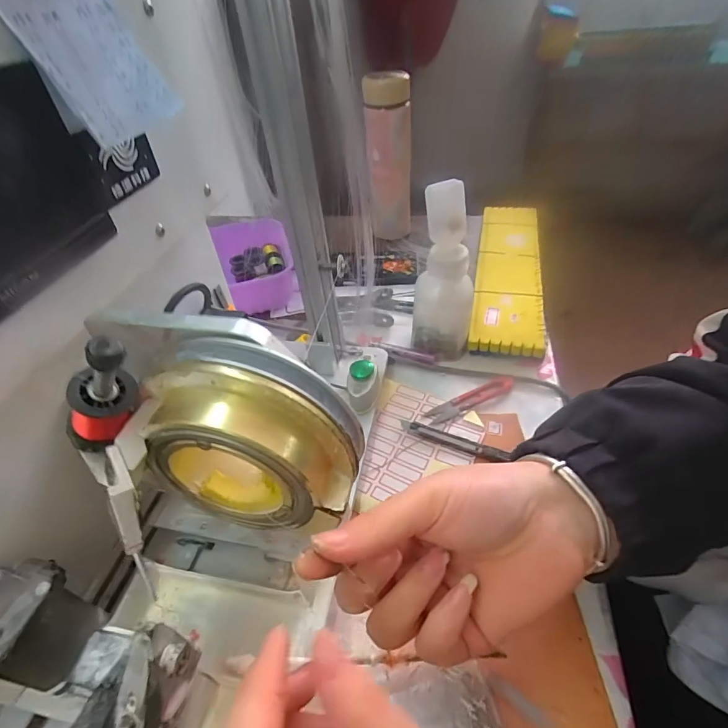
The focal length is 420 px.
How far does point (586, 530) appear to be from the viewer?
199 mm

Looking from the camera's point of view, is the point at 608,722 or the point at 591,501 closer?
the point at 591,501

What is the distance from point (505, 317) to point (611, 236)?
63.83 inches

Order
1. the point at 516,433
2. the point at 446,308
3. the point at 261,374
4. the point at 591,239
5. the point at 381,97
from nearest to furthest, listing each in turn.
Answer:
1. the point at 261,374
2. the point at 516,433
3. the point at 446,308
4. the point at 381,97
5. the point at 591,239

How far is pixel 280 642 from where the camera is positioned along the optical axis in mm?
144

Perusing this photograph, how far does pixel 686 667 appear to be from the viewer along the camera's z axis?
299mm

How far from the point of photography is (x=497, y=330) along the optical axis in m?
0.467

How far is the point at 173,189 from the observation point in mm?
297

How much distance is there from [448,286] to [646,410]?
8.94 inches

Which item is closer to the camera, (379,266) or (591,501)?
(591,501)

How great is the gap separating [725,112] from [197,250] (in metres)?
1.884

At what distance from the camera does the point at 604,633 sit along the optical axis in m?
0.272

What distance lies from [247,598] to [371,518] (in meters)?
0.156

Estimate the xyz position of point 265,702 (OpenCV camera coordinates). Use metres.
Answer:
(-0.030, 0.103, 0.127)

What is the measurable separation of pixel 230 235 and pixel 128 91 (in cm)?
40.0

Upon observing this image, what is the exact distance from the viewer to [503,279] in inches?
21.25

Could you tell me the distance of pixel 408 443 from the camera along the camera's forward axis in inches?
15.42

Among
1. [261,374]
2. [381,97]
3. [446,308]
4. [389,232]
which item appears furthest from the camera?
[389,232]

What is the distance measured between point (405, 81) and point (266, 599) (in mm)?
591

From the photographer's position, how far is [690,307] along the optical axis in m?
1.877

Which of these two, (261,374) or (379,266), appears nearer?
(261,374)

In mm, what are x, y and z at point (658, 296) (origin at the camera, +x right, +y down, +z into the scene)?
(1330, -307, 1878)

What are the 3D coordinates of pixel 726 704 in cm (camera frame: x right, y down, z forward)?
(23.9, 22.4, 27.4)
